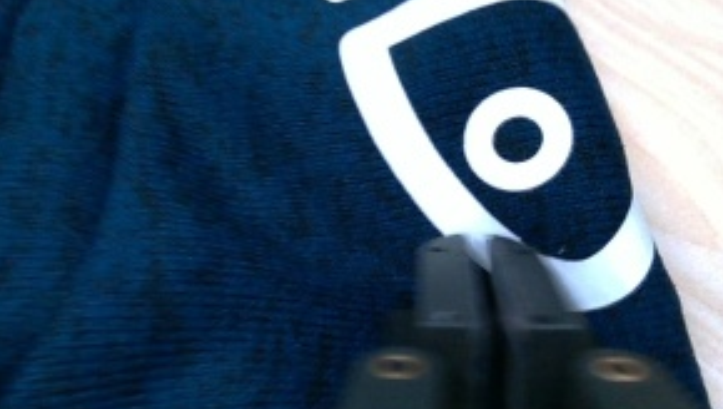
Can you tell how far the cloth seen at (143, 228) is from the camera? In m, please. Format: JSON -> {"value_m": 0.125}
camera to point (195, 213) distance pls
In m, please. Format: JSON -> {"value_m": 0.129}
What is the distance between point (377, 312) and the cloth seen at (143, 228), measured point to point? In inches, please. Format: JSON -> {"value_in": 2.2}
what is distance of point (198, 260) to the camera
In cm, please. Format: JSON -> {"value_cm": 11.6}
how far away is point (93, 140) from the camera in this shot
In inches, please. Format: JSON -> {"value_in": 6.2}
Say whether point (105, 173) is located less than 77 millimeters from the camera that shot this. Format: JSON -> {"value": false}
